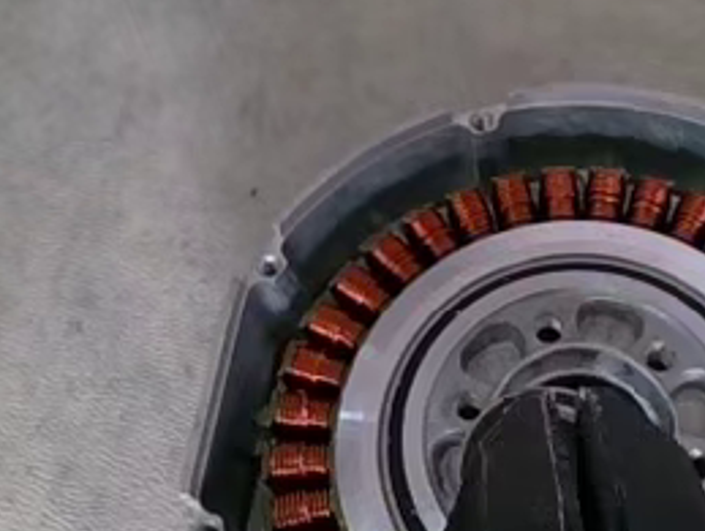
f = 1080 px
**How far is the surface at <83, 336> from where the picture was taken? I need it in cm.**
16.6 cm.

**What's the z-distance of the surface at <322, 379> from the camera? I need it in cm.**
12.7 cm.

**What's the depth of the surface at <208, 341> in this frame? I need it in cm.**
16.4 cm.

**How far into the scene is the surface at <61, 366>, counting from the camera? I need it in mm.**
165 mm.

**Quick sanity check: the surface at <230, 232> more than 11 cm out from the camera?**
Yes.

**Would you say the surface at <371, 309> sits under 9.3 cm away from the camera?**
No.

